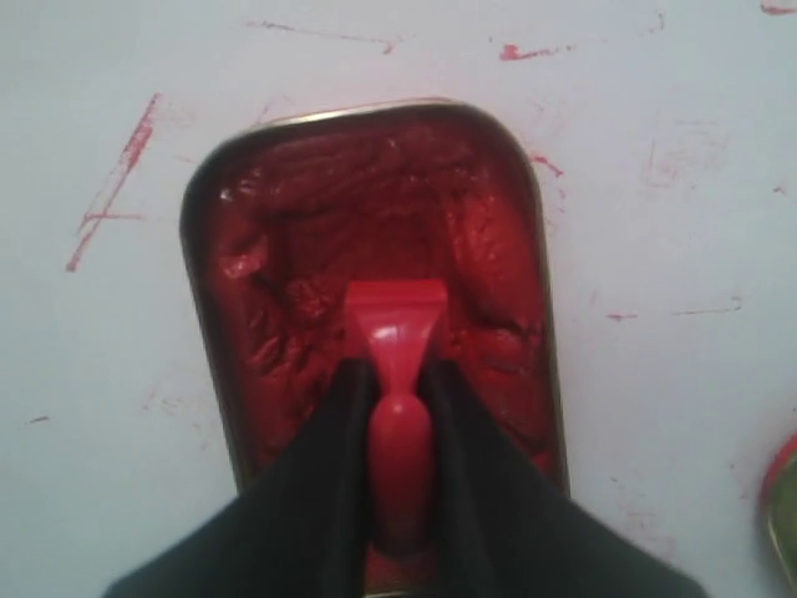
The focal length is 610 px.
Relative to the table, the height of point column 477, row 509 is 9.6 centimeters.
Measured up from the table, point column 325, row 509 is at 9.6 centimeters.
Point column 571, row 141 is 0.0 centimeters above the table.
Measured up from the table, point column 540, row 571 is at 10.7 centimeters.
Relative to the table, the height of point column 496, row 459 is 8.6 centimeters.
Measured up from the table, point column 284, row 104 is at 0.0 centimeters.
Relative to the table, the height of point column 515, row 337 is 1.6 centimeters.
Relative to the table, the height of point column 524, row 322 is 1.7 centimeters.
